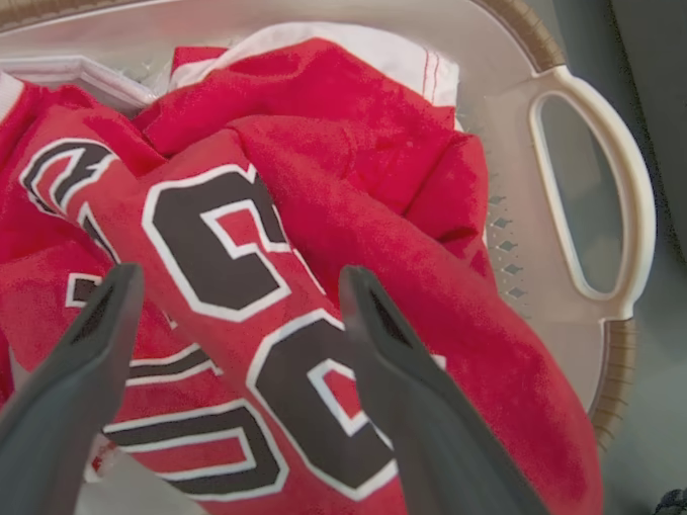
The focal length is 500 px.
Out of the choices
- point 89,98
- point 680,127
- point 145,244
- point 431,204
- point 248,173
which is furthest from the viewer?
point 680,127

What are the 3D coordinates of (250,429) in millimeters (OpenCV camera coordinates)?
(-25, 47, 131)

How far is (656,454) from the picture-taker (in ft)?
1.70

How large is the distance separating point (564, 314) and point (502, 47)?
13.5 centimetres

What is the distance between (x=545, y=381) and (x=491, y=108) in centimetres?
16.4

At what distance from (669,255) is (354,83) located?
1.373ft

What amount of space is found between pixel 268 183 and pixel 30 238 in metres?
0.09

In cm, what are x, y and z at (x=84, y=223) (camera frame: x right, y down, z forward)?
(-7.5, -1.1, 13.3)

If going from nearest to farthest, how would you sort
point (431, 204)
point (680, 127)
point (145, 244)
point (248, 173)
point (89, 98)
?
point (145, 244), point (248, 173), point (89, 98), point (431, 204), point (680, 127)

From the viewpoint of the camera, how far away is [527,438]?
167mm

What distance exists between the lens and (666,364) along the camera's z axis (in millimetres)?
537

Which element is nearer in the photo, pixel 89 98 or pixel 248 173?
pixel 248 173

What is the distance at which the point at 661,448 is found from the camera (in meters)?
0.52

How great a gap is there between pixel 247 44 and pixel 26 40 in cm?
9.3

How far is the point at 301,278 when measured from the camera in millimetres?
140

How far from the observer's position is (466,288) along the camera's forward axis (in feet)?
0.57

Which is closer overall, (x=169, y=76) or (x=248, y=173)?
(x=248, y=173)

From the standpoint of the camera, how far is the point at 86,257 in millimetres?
144

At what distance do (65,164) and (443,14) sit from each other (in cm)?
19.9

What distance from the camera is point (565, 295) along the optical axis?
0.882ft

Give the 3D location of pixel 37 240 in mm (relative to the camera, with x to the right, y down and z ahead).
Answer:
(-105, -7, 153)

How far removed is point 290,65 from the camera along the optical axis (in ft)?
0.68

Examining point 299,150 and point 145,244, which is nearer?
point 145,244
